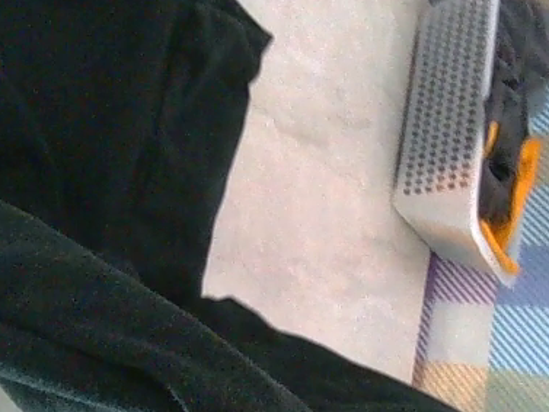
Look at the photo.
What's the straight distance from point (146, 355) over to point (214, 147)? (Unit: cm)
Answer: approx. 28.5 centimeters
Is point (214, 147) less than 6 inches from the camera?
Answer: no
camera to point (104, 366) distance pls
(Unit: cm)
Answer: approx. 11.1 centimeters
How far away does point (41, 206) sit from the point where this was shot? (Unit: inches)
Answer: approx. 10.8 inches
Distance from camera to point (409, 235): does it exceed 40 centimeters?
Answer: yes
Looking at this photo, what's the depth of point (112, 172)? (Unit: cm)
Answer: approx. 30.0 centimeters
